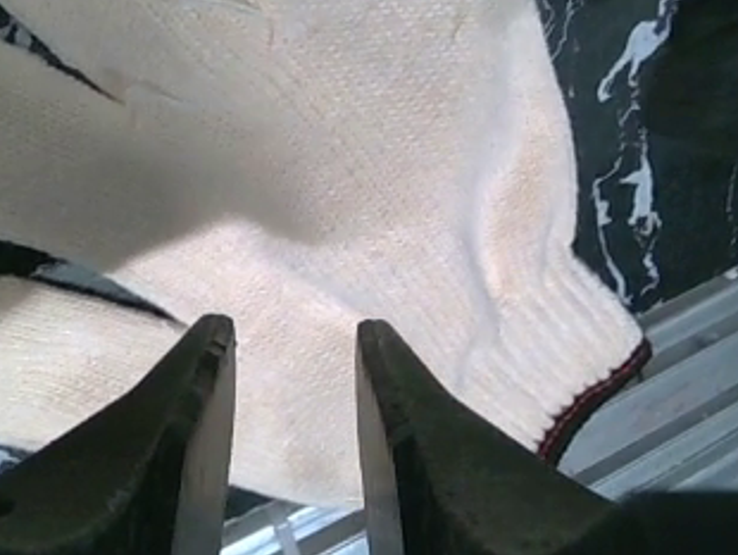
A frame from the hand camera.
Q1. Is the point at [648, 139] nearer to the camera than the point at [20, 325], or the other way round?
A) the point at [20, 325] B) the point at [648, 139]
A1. A)

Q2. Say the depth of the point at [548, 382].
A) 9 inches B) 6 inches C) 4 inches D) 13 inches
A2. A)

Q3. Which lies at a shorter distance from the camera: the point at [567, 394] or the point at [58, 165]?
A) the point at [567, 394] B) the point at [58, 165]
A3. B)

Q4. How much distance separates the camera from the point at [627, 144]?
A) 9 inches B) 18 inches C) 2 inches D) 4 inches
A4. A)

